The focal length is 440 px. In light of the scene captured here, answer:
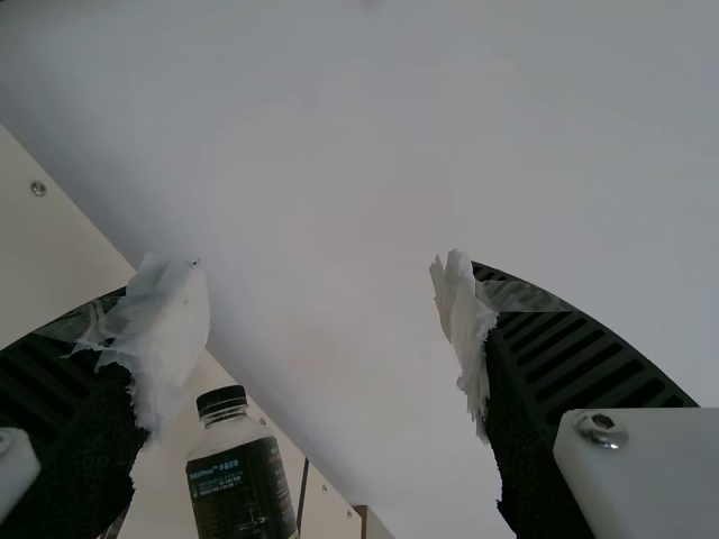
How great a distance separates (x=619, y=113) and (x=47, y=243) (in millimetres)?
519

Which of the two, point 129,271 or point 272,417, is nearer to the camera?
point 129,271

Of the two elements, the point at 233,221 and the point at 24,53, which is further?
the point at 233,221

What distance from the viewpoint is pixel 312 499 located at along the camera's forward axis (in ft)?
2.438

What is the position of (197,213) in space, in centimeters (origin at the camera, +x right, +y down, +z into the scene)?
(-17.8, -5.3, 48.0)

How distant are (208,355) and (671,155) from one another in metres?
0.557

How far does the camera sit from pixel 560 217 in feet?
1.502

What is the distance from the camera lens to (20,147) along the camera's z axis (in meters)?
0.376

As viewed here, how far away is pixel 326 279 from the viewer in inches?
21.04

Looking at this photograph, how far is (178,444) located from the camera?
0.490 m

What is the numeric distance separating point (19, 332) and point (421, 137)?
1.247 feet

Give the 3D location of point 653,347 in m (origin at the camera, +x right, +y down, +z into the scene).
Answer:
(0.390, 0.113, 0.576)

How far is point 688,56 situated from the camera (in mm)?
351

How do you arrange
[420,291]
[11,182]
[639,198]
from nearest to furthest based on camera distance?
[11,182] → [639,198] → [420,291]

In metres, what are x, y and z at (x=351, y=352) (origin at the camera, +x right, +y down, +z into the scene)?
(-0.012, 0.127, 0.623)

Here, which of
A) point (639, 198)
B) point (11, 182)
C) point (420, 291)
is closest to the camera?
point (11, 182)

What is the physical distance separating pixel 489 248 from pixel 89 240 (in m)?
0.414

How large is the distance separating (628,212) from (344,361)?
404mm

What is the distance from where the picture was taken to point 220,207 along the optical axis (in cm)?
47.3

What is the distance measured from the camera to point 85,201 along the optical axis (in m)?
0.457

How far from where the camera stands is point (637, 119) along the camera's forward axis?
15.19 inches

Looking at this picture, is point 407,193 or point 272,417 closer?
point 407,193

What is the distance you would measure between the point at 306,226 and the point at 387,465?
1.861 feet
